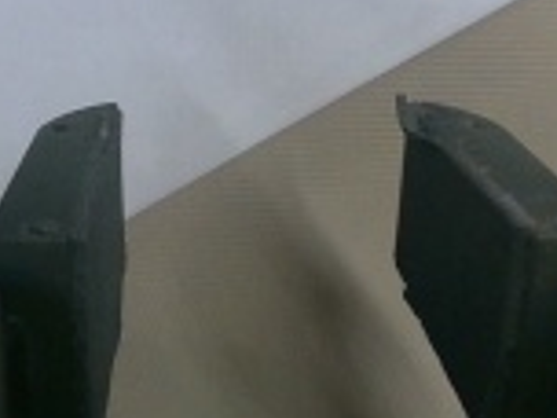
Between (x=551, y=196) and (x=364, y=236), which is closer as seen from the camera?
(x=551, y=196)

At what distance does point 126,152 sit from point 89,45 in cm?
2.4

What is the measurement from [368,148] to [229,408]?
0.170ft

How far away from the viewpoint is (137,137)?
0.460 feet

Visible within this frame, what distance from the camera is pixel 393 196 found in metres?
0.139

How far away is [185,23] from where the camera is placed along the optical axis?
0.150 meters

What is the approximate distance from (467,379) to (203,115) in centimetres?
7.3

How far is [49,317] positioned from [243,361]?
53 millimetres

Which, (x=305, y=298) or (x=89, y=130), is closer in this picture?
(x=89, y=130)

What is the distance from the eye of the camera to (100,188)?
0.294 feet

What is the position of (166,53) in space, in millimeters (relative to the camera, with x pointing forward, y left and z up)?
(147, 21, 29)

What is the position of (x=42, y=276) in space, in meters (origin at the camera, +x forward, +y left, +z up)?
(0.075, 0.023, -0.006)

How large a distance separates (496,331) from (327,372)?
4.6 centimetres

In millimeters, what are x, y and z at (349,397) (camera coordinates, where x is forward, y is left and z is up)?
(123, -10, -28)

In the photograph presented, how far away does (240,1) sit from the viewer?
15.3cm

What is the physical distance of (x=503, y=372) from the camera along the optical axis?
0.082 m

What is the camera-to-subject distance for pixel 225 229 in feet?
0.442

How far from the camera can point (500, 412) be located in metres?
0.083

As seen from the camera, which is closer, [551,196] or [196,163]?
[551,196]

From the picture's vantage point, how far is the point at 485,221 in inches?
3.31

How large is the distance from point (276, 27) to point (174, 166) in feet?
0.114
